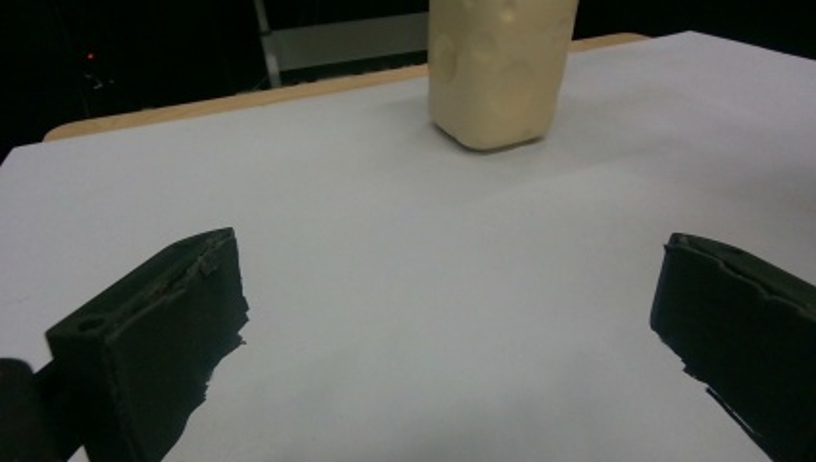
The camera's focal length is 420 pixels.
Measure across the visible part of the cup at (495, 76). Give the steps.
Physical size ≈ 9.7 cm
Opposite edges: (430, 76), (562, 76)
Size in pixels = 562 - 430 = 132 px
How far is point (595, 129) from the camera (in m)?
0.35
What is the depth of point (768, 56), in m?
0.49
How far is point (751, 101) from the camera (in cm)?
39.2
